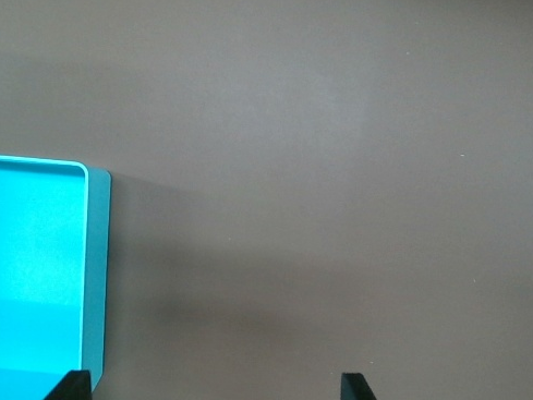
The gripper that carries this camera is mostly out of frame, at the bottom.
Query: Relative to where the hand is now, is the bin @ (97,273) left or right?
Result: The answer is left.
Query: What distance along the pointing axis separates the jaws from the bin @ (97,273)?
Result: 14.8 in in the pointing direction.
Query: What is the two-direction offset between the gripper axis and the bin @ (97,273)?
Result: Move the gripper 7.1 in to the left and 1.5 in down.
